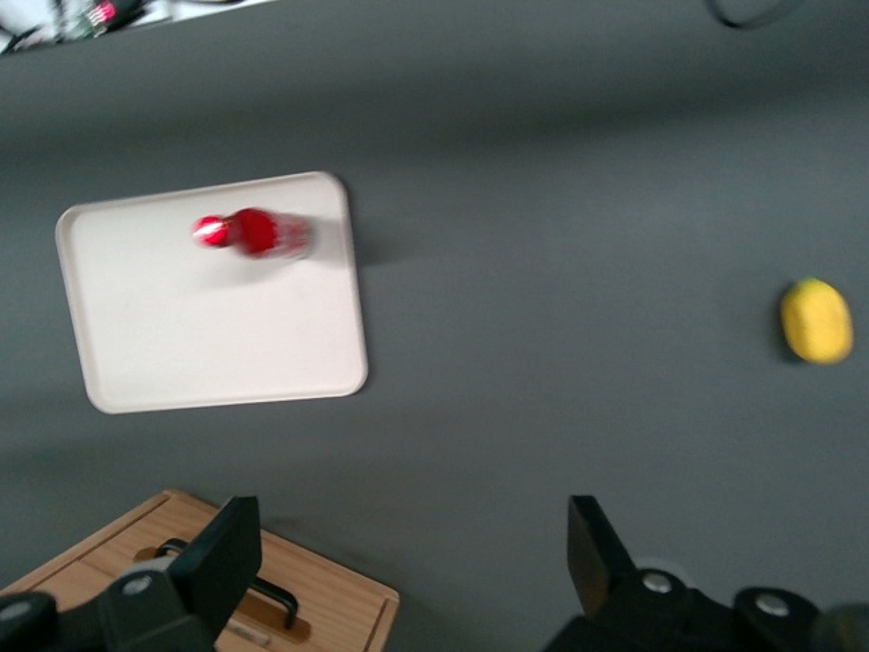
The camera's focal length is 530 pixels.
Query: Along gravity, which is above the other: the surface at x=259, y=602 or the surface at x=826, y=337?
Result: The surface at x=259, y=602 is higher.
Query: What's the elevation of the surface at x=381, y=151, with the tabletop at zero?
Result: It's 0.0 inches up.
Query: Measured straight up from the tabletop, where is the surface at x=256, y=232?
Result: Its height is 5.1 inches.
